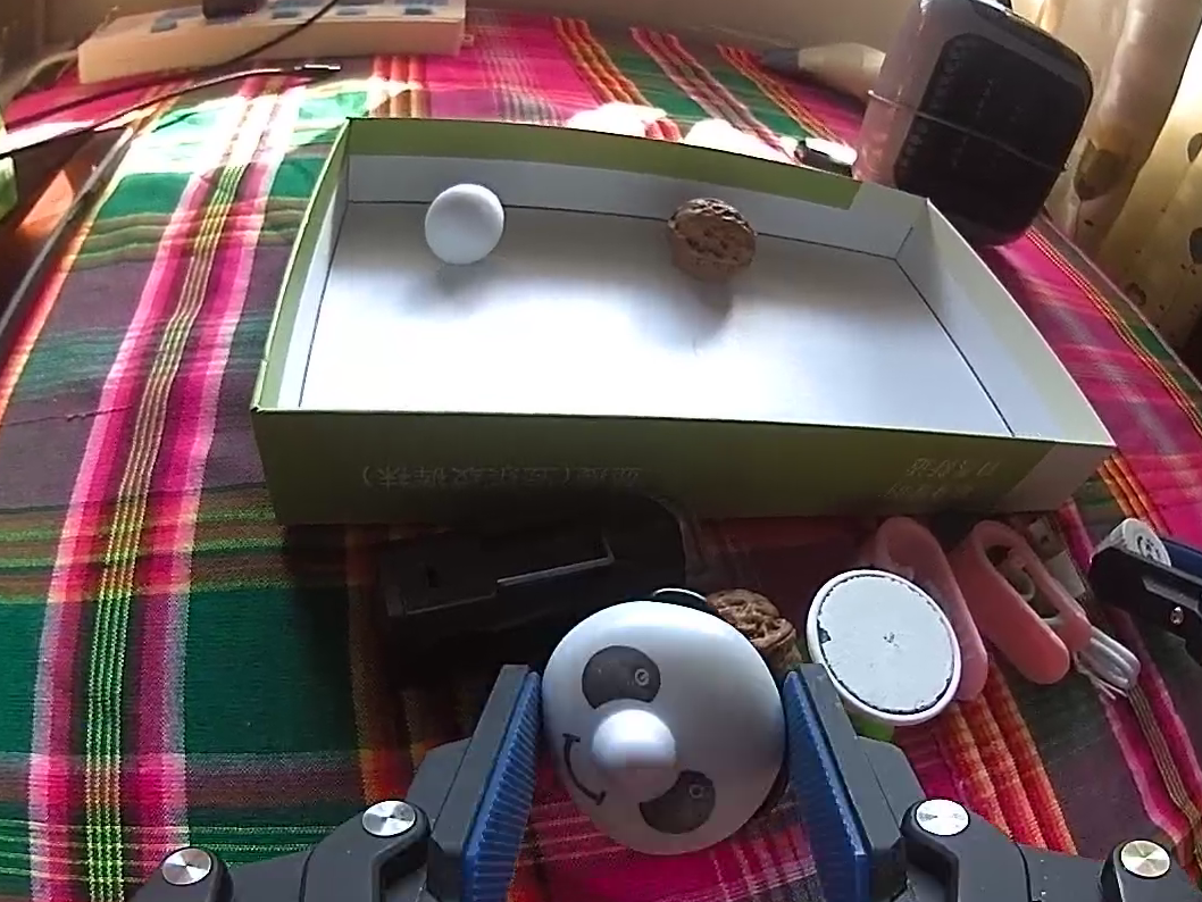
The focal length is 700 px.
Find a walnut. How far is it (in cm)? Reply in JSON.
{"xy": [712, 237], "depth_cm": 22.2}
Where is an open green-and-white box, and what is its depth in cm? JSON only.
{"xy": [664, 460], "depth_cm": 14.6}
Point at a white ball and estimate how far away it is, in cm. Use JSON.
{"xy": [461, 222], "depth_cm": 19.4}
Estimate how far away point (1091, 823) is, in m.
0.15
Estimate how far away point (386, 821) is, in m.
0.07
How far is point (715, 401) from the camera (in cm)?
20.2
